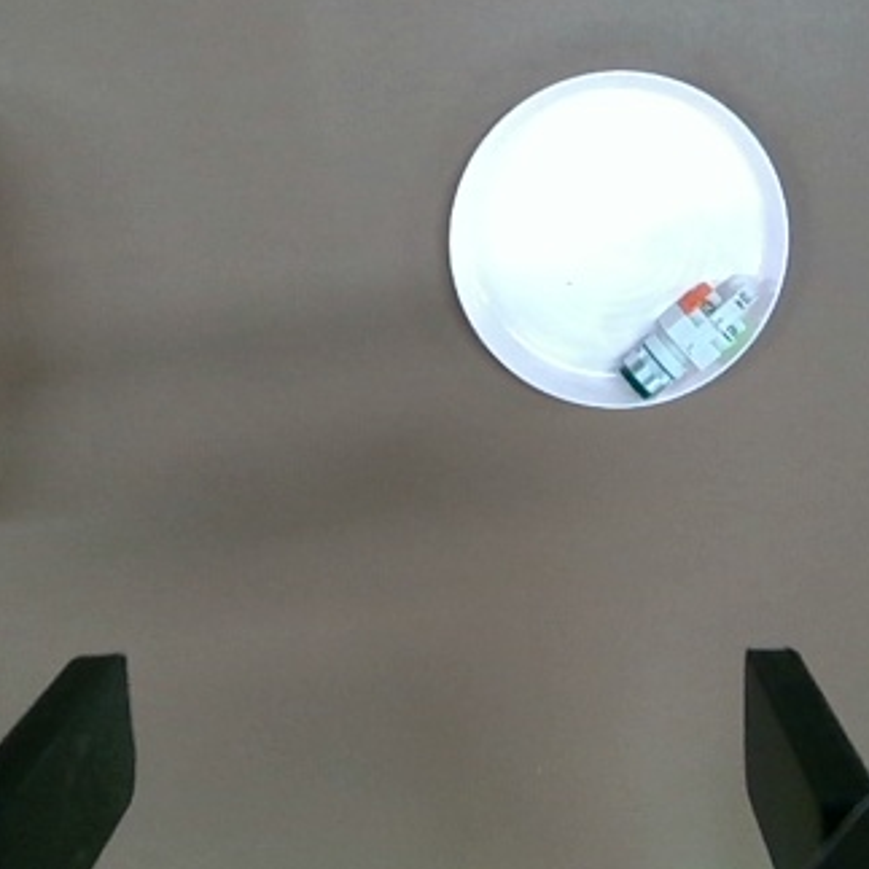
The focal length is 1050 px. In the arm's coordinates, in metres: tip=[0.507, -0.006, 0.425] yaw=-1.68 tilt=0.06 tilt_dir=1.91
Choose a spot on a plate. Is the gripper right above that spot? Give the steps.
Plate: pixel (617, 192)
Going straight down, the gripper lands at: (520, 289)
Error right in the image ≈ 0.055 m
Error up in the image ≈ 0.053 m
Image right, in the arm's axes = (cos(yaw), sin(yaw)) = (cos(-1.68), sin(-1.68)) = (-0.109, -0.994)
Image up, in the arm's axes = (-sin(yaw), cos(yaw)) = (0.994, -0.109)
Move = error right · image right + error up · image up = 0.055 · (-0.109, -0.994) + 0.053 · (0.994, -0.109) = (0.047, -0.060) m
Target = tip + move = (0.507, -0.006) + (0.047, -0.060) = (0.554, -0.066) m
Length of the move = √(0.047² + (-0.060)²) = 0.076 m
Lined up (within 0.02 m)? 0.076 ≥ 0.02, so no
